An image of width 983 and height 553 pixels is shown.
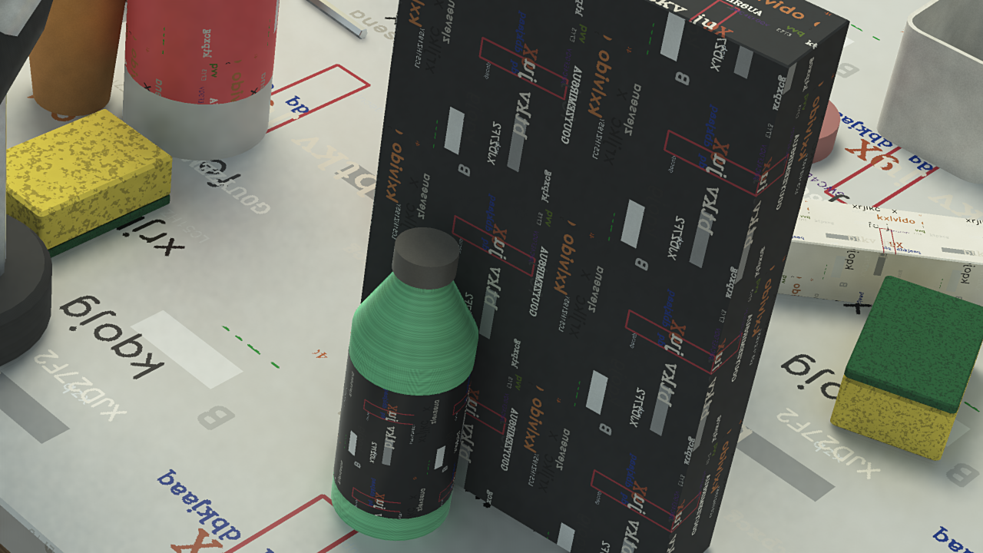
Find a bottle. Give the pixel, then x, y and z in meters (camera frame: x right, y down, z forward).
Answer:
[405,394], at (-0.040, 0.055, 1.063)

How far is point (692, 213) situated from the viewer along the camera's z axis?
98.6 cm

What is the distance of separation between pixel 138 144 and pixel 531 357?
12.82 inches

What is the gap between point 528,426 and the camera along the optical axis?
110.7cm

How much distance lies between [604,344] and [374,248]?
0.134 m

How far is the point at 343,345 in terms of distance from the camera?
1234 mm

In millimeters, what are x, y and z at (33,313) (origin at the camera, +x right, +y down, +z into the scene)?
(-237, 19, 1180)

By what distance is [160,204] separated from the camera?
4.282 feet

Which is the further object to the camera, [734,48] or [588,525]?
[588,525]

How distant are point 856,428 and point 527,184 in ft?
0.956

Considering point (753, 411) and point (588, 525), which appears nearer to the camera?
point (588, 525)

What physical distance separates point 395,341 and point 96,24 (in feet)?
1.233

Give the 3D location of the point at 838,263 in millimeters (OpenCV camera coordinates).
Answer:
(199, -8, 1307)

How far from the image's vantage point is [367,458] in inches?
43.03

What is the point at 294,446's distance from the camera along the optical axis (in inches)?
45.86

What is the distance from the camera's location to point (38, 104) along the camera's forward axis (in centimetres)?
137.4

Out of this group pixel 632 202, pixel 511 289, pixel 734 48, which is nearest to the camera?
pixel 734 48

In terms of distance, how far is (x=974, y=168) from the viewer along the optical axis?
56.53 inches
